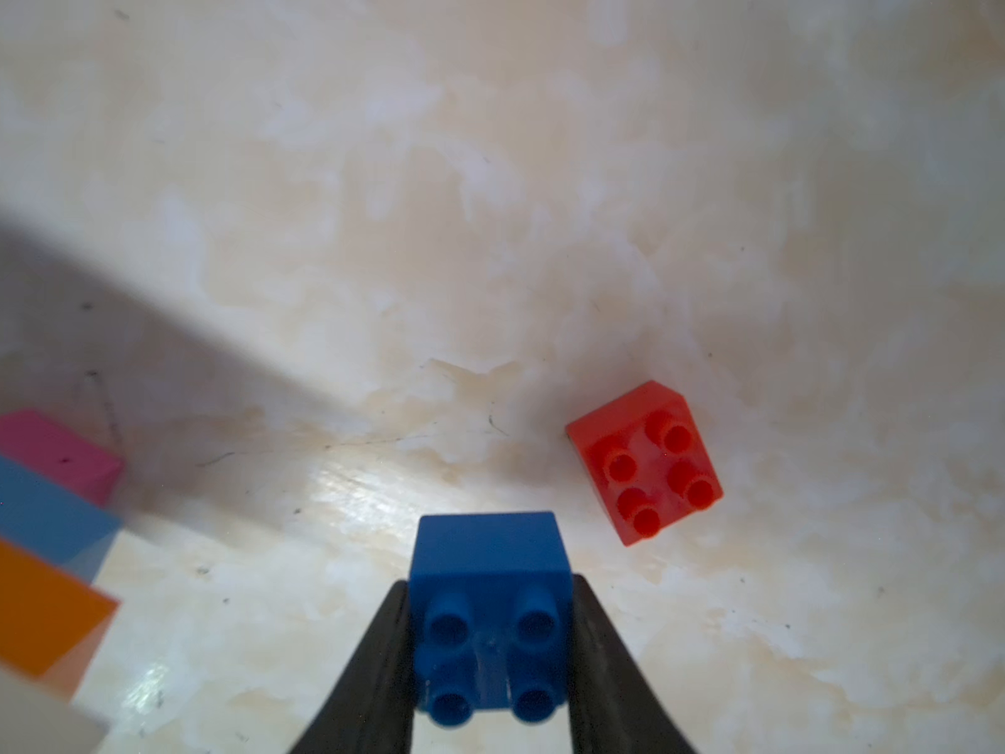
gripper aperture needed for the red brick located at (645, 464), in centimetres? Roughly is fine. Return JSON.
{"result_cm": 3}
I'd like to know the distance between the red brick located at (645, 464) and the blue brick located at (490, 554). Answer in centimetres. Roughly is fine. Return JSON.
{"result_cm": 5}
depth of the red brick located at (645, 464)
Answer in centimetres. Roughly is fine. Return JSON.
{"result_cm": 12}
